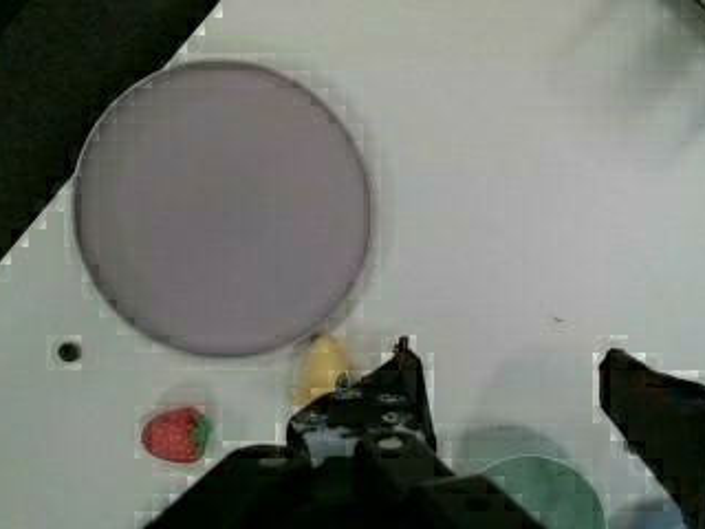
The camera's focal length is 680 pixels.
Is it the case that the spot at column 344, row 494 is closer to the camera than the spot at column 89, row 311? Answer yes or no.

Yes

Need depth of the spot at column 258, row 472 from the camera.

About 10.1 cm from the camera.

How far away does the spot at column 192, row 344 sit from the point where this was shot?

The spot at column 192, row 344 sits about 53.4 cm away.

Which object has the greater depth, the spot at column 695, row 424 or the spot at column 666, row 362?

I think the spot at column 666, row 362.

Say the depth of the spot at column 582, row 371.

Looks like 53.9 cm.

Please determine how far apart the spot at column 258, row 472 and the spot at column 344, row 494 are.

That's roughly 1.4 cm.

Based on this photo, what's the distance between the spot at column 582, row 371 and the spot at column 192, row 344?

That's roughly 30.9 cm.

